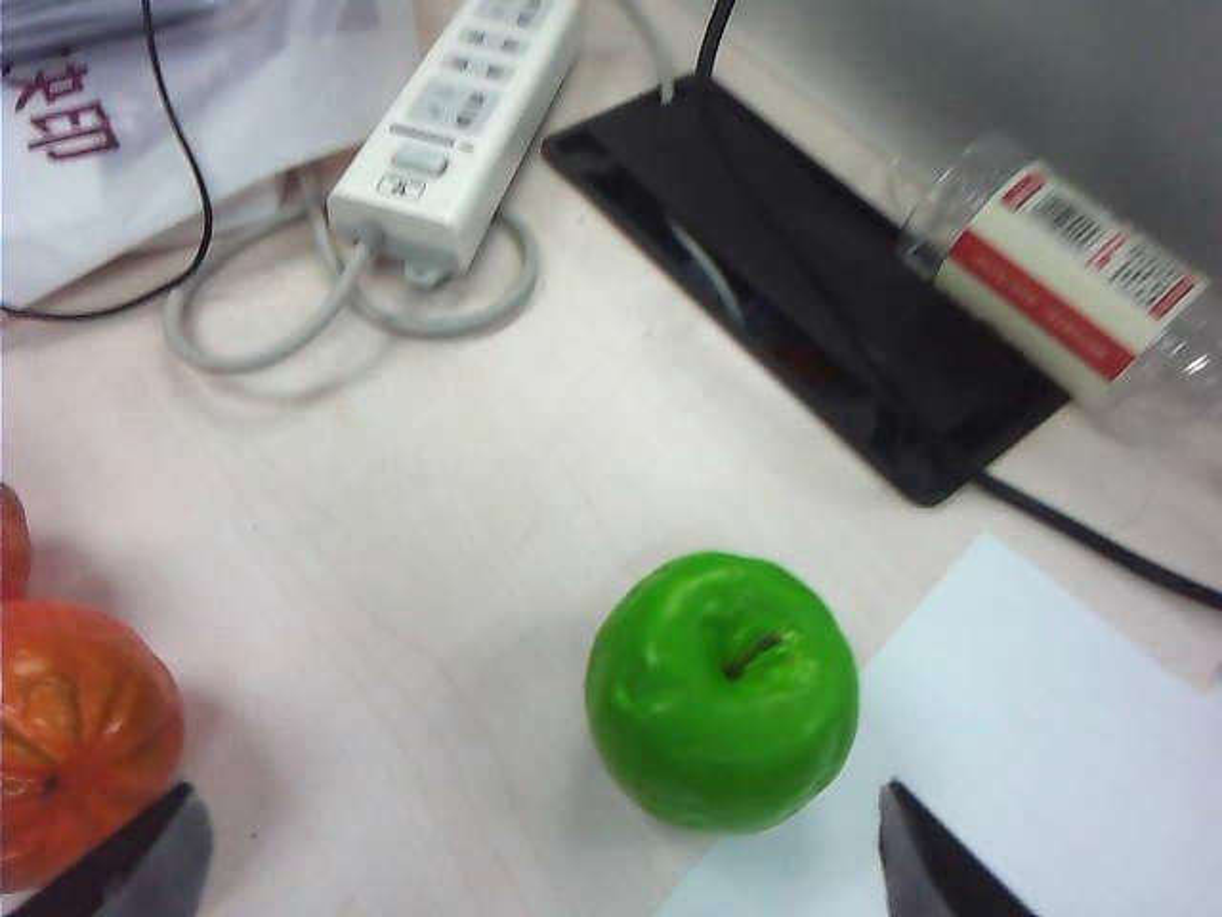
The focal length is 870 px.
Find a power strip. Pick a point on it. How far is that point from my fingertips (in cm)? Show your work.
Where the fingertips would meet: pixel (540, 794), depth ≈ 9.6 cm
Power strip: pixel (422, 190), depth ≈ 36.5 cm
Forward = object depth − fingertip depth = 36.5 − 9.6 = 26.9 cm
Right of the fingertips ≈ -7.5 cm
Down from the fingertips ≈ -14.8 cm
Total distance = √(forward² + right² + down²) = √(26.9² + (-7.5)² + (-14.8)²) = 31.6 cm
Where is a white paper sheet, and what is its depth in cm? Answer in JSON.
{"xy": [1066, 759], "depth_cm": 29.9}
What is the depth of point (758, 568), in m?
0.259
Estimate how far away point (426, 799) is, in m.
0.280
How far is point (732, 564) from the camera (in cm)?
25.9
